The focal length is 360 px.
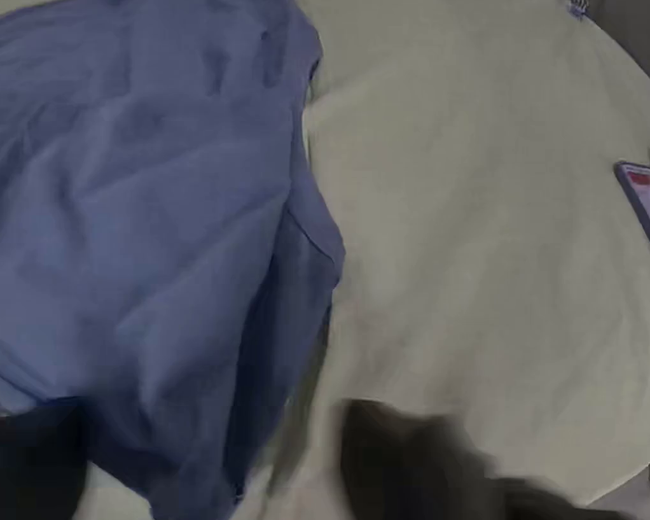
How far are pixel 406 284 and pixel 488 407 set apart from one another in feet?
0.221

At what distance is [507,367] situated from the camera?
15.5 centimetres

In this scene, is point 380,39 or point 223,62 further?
point 380,39

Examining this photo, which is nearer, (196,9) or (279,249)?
(279,249)

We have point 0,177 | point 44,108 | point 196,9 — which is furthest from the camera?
point 196,9

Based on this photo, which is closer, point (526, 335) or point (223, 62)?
point (526, 335)

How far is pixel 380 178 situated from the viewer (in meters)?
0.191

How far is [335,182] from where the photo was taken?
18.5 cm

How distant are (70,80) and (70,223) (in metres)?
0.135

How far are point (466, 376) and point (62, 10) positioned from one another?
506 mm

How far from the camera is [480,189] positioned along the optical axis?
200mm

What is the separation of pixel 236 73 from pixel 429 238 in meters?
0.164

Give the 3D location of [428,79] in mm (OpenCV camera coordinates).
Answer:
(84, -129, 245)

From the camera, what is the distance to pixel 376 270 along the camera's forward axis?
0.166 meters

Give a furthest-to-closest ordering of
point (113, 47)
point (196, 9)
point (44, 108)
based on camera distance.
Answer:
point (196, 9), point (113, 47), point (44, 108)

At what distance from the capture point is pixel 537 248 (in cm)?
18.8

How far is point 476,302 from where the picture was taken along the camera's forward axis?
167 millimetres

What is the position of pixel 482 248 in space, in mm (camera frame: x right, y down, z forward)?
(83, -5, 181)

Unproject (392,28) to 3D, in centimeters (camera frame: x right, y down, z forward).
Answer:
(7.3, -20.0, 28.2)

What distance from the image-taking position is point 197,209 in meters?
0.175

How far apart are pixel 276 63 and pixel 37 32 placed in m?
0.287

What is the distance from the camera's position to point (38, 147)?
0.171 meters

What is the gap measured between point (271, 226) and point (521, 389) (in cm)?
14.3
